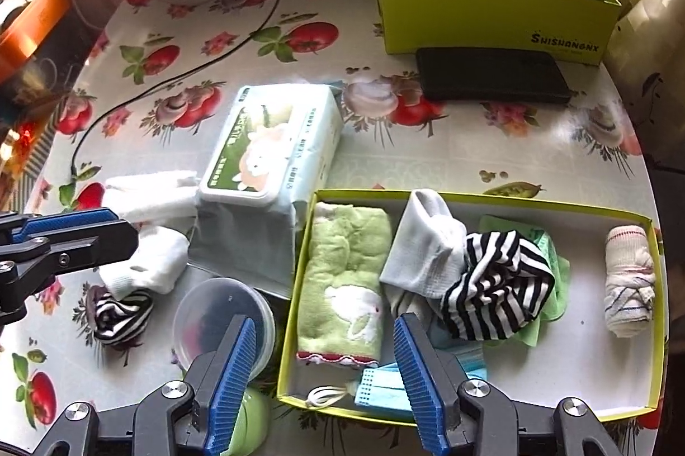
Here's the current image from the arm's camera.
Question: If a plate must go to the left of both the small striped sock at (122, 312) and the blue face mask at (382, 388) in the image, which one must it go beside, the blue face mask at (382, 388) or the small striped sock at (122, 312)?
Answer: the small striped sock

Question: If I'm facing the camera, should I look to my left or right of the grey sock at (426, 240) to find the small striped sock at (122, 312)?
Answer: right

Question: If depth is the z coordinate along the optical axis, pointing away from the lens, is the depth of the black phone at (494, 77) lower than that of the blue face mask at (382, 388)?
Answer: no

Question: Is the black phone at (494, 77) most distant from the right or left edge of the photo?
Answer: left

